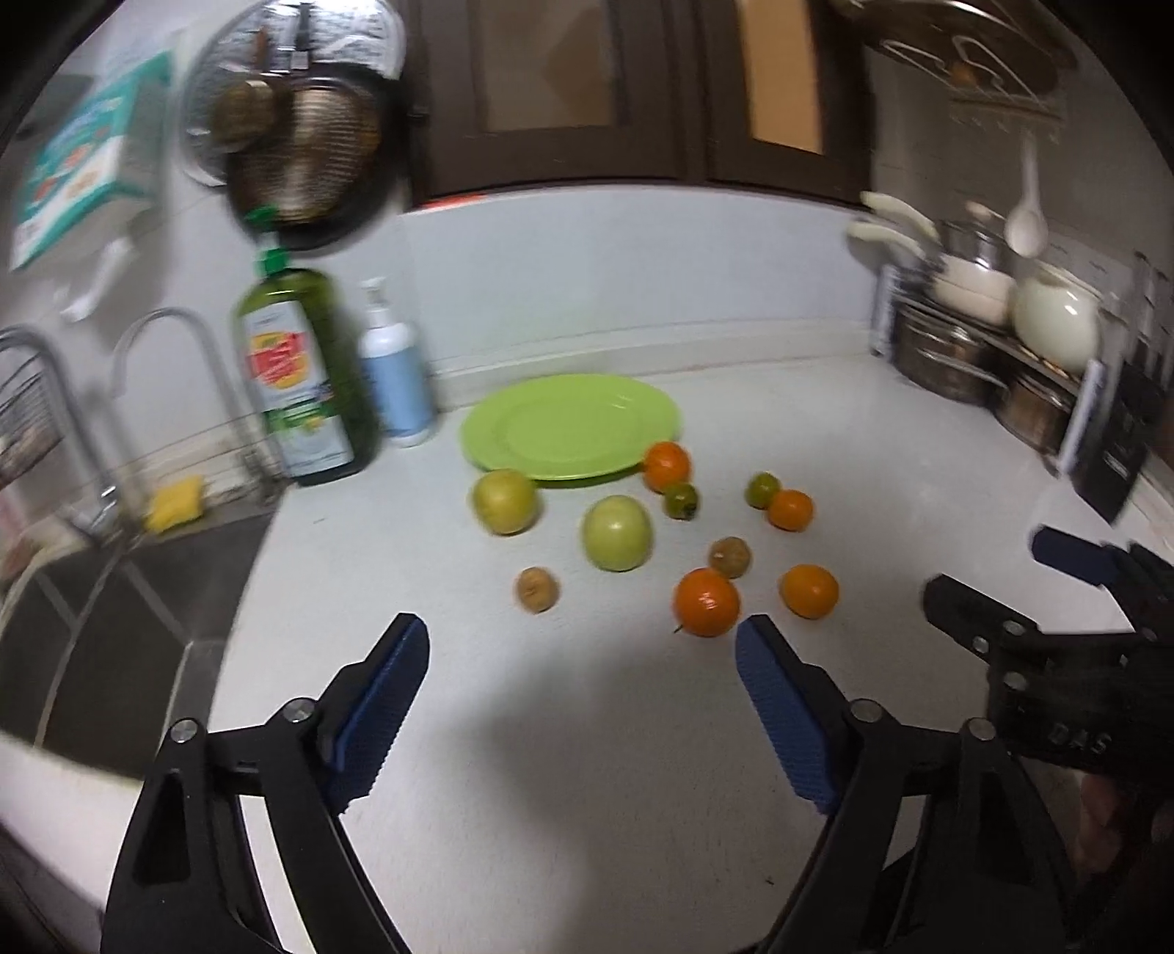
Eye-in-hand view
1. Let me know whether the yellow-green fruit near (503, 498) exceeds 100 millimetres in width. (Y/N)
N.
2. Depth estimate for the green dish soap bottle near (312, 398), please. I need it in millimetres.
370 millimetres.
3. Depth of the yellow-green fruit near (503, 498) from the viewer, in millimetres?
318 millimetres.
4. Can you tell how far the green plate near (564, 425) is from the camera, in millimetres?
468 millimetres.
